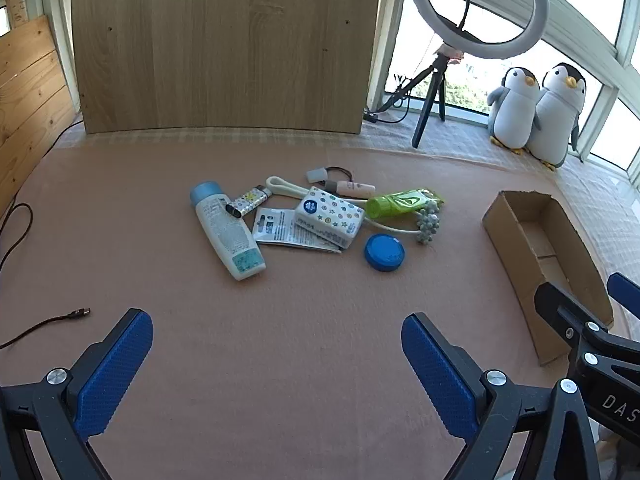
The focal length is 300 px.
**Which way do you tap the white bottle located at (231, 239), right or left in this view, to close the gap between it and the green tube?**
right

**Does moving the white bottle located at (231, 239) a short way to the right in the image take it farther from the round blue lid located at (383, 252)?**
no

